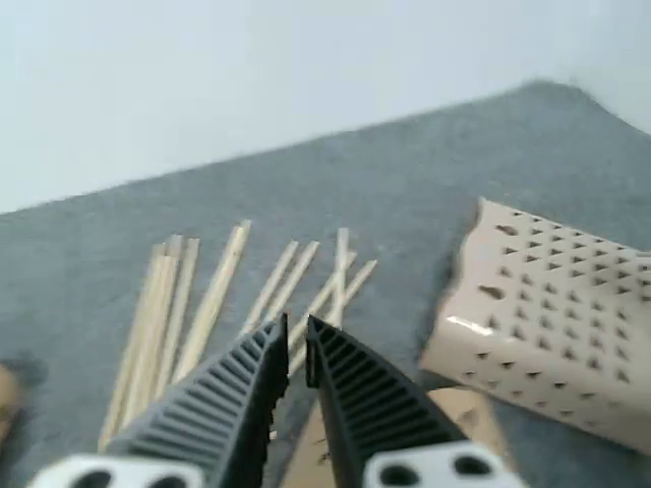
<question>If you measured from the camera, would the spot at 165,169 or the chopsticks located at 204,304 be closer?</question>
<answer>the chopsticks located at 204,304</answer>
<question>Looking at this photo, what's the depth of the spot at 415,134?</question>
<answer>54.3 cm</answer>
<question>What distance separates the spot at 511,395 from the camera?</question>
<answer>30.8 cm</answer>
<question>From this vantage point, how far off is the spot at 128,200?</question>
<answer>44.6 cm</answer>
<question>Next: depth of the spot at 629,97 minus depth of the spot at 218,281.</question>
<answer>21.4 cm</answer>
<question>Work out how far the spot at 141,41 is from the chopsticks located at 204,304.</question>
<answer>23.1 cm</answer>
